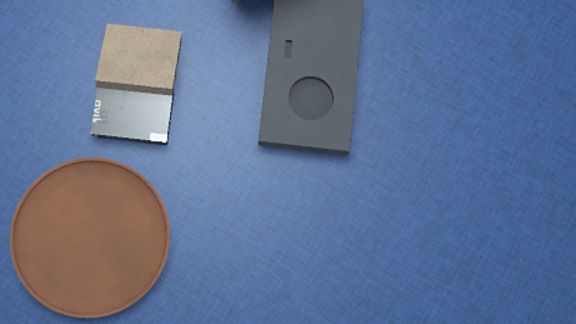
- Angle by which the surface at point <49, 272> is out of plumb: 90°
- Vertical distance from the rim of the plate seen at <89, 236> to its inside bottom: 0.01 meters
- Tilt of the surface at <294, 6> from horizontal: 0°
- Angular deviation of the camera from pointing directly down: 11°
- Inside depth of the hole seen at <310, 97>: 0.01 meters
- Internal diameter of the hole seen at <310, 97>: 0.05 meters
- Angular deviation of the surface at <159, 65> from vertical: 74°
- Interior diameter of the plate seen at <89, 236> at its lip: 0.16 meters
